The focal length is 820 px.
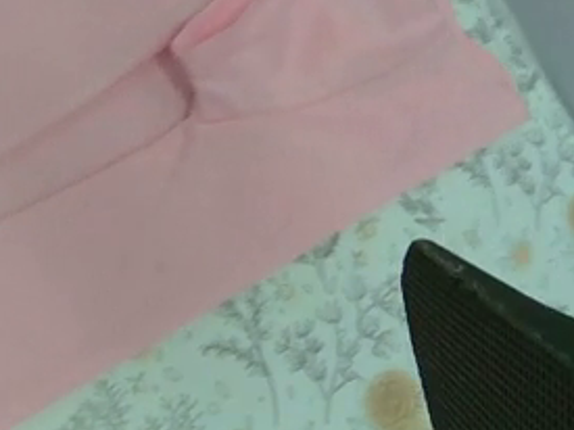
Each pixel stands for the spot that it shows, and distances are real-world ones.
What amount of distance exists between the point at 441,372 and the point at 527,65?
50.5 centimetres

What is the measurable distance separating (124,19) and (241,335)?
0.656 feet

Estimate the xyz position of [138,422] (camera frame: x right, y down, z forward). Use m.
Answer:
(-0.083, 0.115, 0.458)

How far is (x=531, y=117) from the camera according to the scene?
1.950 ft

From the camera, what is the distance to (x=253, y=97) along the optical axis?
0.50 m

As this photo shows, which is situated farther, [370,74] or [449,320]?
[370,74]

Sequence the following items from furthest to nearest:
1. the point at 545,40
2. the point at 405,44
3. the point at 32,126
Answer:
the point at 545,40 → the point at 405,44 → the point at 32,126

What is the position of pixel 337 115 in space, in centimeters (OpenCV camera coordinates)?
(3.1, -6.4, 53.1)

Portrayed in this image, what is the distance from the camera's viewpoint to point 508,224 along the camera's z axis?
57.5 centimetres

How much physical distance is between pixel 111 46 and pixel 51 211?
105 mm

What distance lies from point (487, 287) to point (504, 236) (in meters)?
0.46

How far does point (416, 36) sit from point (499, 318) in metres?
0.47

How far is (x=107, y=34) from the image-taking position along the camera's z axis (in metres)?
0.47

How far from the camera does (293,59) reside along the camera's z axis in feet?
1.70

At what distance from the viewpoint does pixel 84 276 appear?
0.45 metres

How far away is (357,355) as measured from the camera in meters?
0.52

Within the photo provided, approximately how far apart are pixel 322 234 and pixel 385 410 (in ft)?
0.37

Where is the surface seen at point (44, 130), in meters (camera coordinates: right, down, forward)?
(-0.138, -0.048, 0.454)

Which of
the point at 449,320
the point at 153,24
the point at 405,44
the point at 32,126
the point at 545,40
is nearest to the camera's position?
the point at 449,320

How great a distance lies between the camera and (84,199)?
458 mm

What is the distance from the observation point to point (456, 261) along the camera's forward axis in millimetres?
135

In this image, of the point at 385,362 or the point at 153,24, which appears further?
the point at 385,362

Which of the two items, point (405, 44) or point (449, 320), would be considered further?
point (405, 44)
